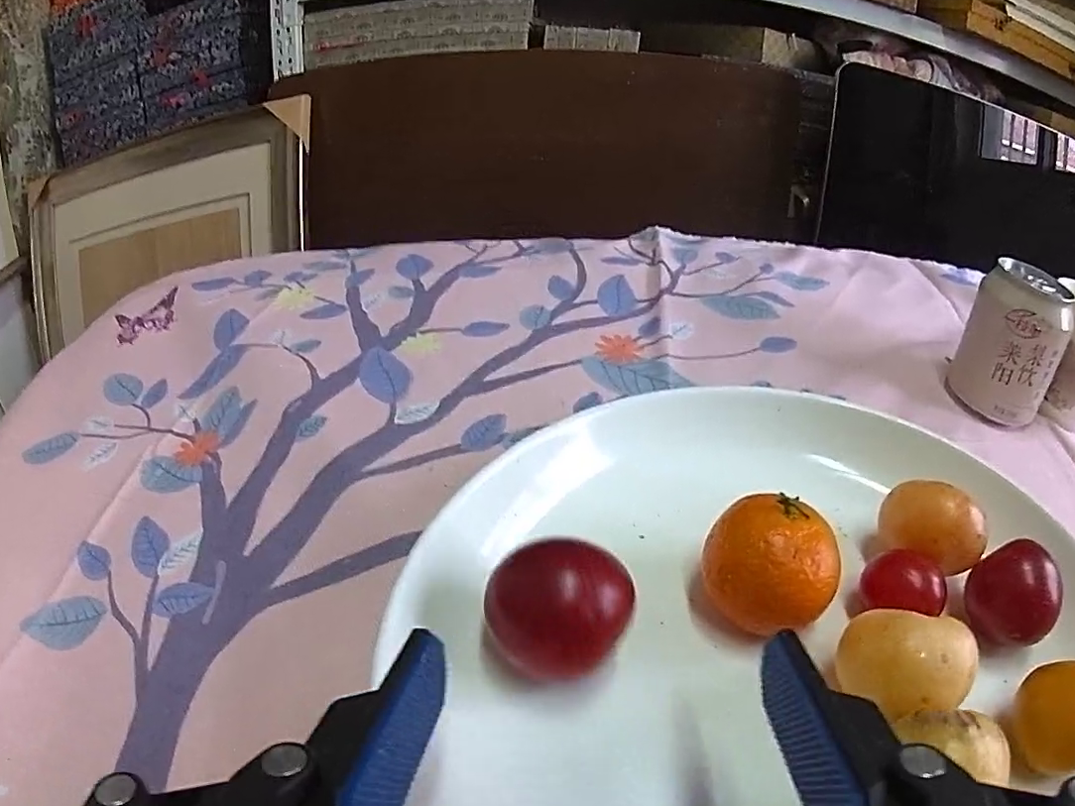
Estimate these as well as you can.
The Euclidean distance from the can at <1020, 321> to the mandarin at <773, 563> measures 23.8 cm.
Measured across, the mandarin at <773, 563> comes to 4.4 cm.
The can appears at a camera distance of 27.2 cm.
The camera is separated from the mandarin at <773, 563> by 17.3 cm.
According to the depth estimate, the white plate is 15.2 cm from the camera.
